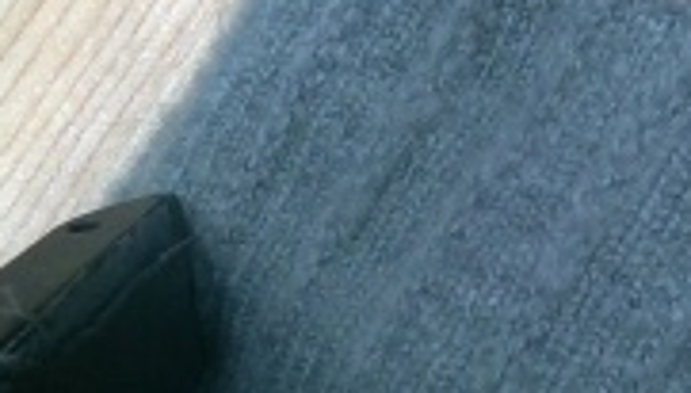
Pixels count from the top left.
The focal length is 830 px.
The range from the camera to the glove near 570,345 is 88 mm.
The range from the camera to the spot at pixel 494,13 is 101 mm.
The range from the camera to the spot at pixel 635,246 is 89 mm.
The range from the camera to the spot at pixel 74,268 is 81 mm.
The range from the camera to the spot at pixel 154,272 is 88 mm.
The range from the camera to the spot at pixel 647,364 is 85 mm.
